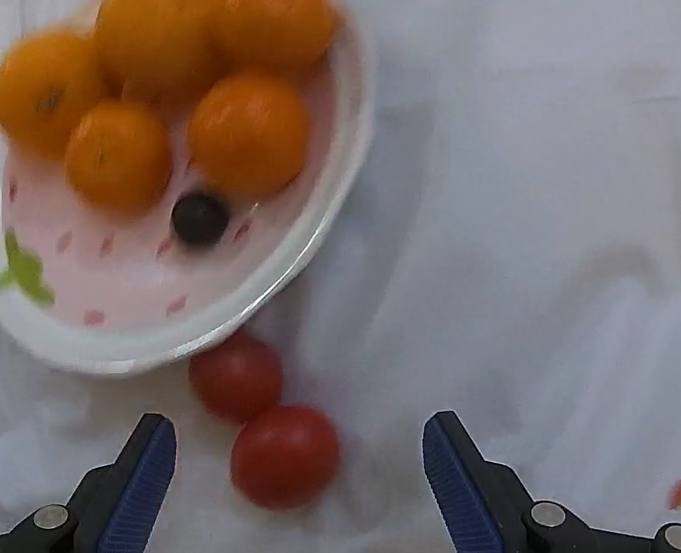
which is nearer, the point at [574, 31] or the point at [62, 438] Answer: point at [574, 31]
I need to know if the point at [396, 471] is closer than 0.082 metres to the camera. True or false? Answer: false
I need to know which is nearer the camera, the point at [516, 371] or the point at [170, 44]. Answer: point at [516, 371]
Of the two, the point at [402, 414] and the point at [181, 208], which one is farther back? Answer: point at [181, 208]
Determine the distance from the point at [574, 31] to the point at [170, 44]. [meters] No need to be exact. Answer: 0.15
Using depth, how far is the point at [516, 371] from the point at [402, 414], in meters? No need to be exact. Answer: 0.04
How much distance lies between the point at [181, 208] and the point at [62, 438], point to point, in meters? No need to be exact. Answer: 0.11
